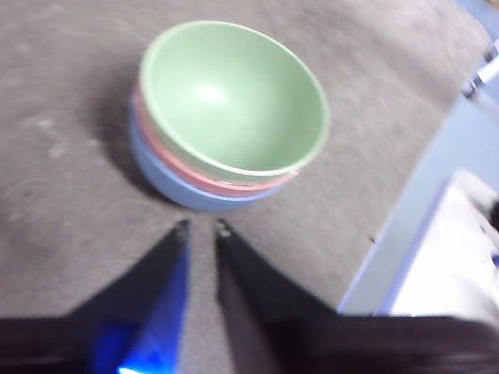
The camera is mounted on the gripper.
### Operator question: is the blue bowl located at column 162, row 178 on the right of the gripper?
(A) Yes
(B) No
(B)

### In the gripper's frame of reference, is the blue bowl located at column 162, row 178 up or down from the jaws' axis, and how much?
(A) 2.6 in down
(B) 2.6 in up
(A)

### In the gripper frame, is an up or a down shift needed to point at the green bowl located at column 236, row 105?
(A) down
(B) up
(A)

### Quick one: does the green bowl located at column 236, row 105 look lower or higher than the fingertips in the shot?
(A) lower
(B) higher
(B)

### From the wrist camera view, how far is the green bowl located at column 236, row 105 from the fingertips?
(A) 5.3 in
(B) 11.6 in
(B)

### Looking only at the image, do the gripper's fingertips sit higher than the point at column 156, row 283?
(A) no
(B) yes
(B)

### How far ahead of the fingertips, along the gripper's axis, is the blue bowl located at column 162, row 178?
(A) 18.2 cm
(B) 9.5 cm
(A)

